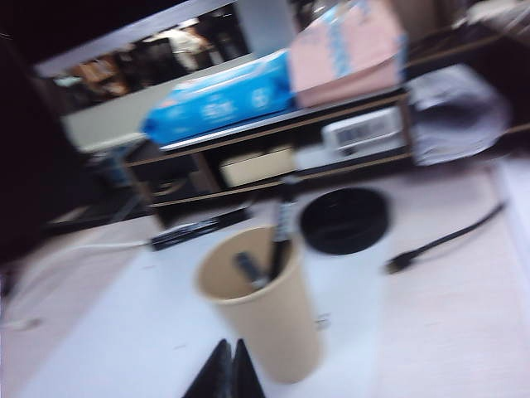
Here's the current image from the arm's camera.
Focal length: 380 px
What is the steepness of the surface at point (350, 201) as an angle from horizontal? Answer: 32°
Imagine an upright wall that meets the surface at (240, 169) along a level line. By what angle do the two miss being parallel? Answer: 0°
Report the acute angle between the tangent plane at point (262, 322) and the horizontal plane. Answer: 82°
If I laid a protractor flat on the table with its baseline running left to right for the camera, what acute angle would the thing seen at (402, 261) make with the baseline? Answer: 8°
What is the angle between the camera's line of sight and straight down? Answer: 64°
